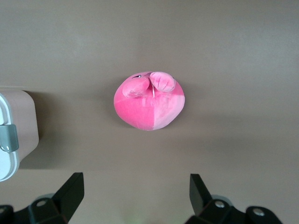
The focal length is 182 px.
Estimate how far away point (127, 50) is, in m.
0.52
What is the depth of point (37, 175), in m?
0.60
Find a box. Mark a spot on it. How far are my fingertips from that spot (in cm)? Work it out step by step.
Where the fingertips would meet: pixel (138, 178), depth ≈ 16.4 cm
Box: pixel (14, 134), depth ≈ 40.4 cm
Forward = object depth − fingertip depth = 40.4 − 16.4 = 24.0 cm
Right of the fingertips ≈ -29.7 cm
Down from the fingertips ≈ -0.9 cm
Total distance = √(forward² + right² + down²) = √(24.0² + (-29.7)² + (-0.9)²) = 38.2 cm
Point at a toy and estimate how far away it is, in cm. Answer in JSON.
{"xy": [150, 100], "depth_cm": 39.8}
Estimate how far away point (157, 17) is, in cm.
49.7
